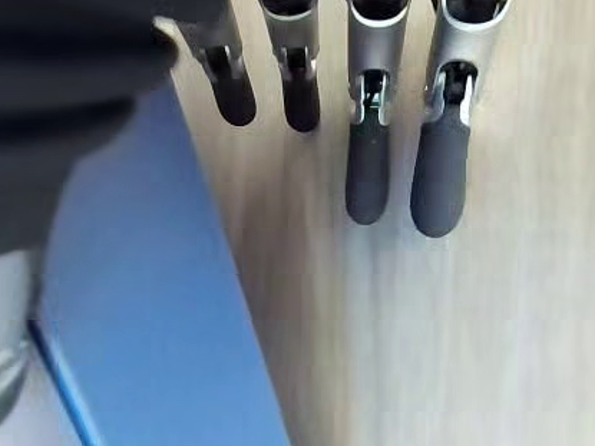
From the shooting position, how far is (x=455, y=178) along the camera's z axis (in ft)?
0.375

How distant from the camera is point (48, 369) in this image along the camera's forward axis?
0.084m

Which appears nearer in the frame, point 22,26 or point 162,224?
point 22,26

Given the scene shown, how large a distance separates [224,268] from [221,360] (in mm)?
22

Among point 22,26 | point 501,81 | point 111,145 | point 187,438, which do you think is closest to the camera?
point 22,26

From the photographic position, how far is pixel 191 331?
0.320ft

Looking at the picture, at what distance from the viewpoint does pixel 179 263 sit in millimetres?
93

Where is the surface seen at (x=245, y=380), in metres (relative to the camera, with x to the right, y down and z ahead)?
(-0.013, 0.039, 0.109)

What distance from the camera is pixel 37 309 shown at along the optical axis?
3.11 inches

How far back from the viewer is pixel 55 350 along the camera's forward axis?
0.269 feet

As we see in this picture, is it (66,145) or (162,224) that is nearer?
(66,145)

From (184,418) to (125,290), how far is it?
0.114ft

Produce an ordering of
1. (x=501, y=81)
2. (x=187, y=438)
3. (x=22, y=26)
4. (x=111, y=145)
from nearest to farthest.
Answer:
(x=22, y=26) → (x=111, y=145) → (x=187, y=438) → (x=501, y=81)

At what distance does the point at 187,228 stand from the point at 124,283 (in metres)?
0.016

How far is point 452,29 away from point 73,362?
0.369 ft

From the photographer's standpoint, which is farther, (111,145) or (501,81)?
(501,81)

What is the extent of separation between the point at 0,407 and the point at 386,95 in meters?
0.114

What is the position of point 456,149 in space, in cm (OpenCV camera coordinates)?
(4.3, -2.0, 11.5)

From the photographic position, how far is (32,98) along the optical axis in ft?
0.153

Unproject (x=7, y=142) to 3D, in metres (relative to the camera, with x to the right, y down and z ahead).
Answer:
(-0.034, -0.009, 0.052)

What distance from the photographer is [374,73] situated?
11.6 centimetres

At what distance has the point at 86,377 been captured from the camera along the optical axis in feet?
0.281

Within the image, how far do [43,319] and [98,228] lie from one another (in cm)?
1.9
